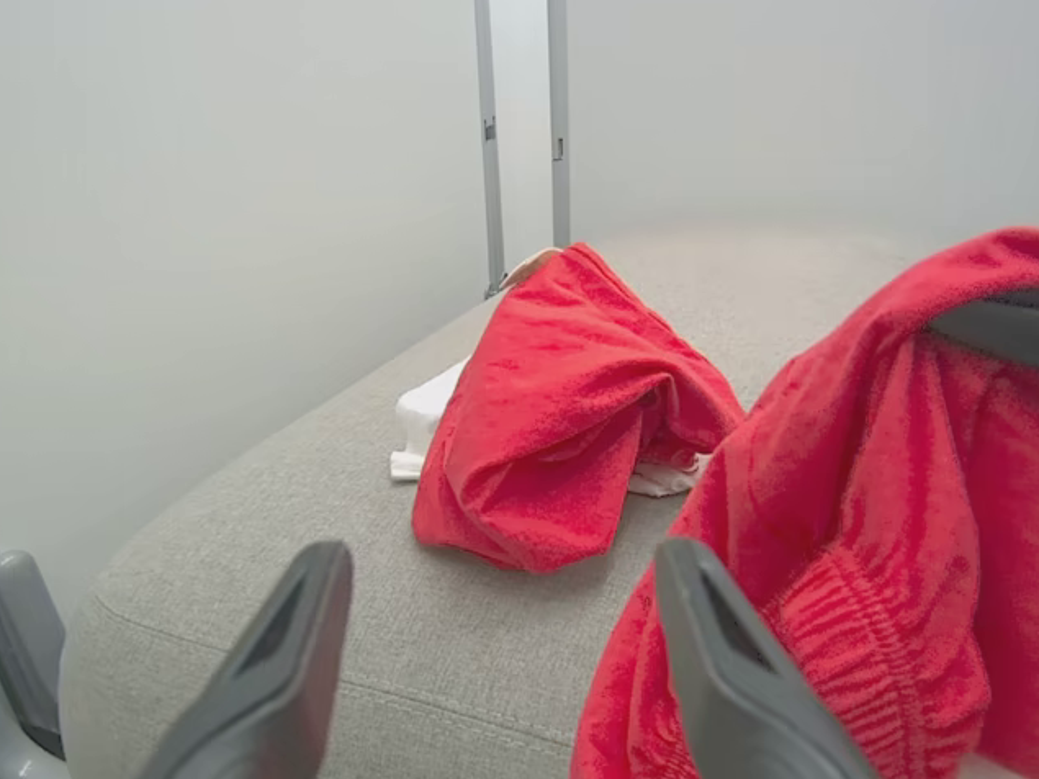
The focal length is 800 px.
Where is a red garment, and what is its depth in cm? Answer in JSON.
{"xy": [586, 396], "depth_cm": 34.6}
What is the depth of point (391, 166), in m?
1.135
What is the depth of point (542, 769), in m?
0.322
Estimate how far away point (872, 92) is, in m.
1.058
